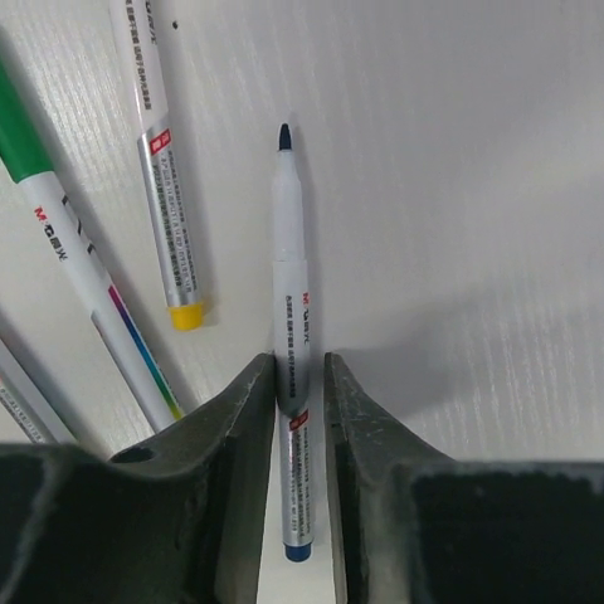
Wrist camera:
If the arm must grab whichever item is horizontally nearer the right edge of the image, which does it take, the blue cap near (x=295, y=553) or the pen near (x=134, y=24)?
(A) the blue cap
(B) the pen
A
Pushed sideways the short way to the frame's border, which border does the pen near (x=134, y=24) hit, left or right?
(A) right
(B) left
B
If objects in the photo were listed from top to bottom, which of the pen near (x=134, y=24) or the blue cap near (x=295, y=553) would come earlier?
(A) the pen
(B) the blue cap
A
If the photo were rotated 90 degrees clockwise, which would be further left: the pen near (x=134, y=24) or the blue cap near (x=295, y=553)?
(A) the pen
(B) the blue cap
B
